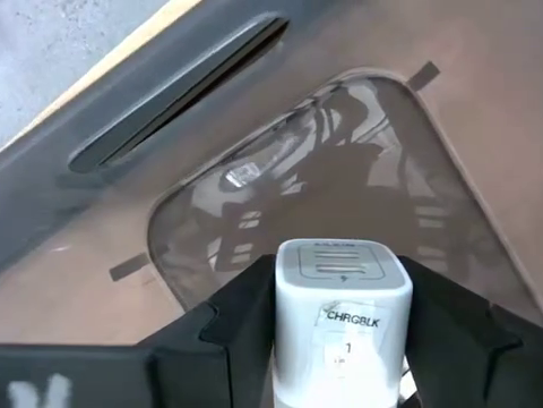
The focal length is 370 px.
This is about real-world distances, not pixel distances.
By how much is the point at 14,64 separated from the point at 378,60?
0.594 m

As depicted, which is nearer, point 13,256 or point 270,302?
point 270,302

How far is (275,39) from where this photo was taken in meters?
0.130

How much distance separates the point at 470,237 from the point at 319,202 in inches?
2.25

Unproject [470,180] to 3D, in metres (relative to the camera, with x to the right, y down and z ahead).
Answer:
(0.072, -0.008, 0.129)

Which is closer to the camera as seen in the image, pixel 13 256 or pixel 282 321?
pixel 282 321

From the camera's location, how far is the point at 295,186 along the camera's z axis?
13.6 cm

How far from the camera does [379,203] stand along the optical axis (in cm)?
13.4

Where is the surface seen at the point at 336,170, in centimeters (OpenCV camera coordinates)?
(2.4, -1.2, 13.4)

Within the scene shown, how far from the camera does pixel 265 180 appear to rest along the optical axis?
0.451 feet

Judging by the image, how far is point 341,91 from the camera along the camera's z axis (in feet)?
0.424

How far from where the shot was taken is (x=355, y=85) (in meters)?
0.128

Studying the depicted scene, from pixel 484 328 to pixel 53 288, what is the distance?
158 mm

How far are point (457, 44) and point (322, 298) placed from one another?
0.105m

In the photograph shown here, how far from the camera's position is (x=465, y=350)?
0.063m

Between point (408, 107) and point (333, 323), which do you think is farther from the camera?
point (408, 107)

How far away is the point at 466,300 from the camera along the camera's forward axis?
0.237 ft

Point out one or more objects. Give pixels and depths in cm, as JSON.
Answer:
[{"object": "white block", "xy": [343, 312], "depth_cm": 7.8}]
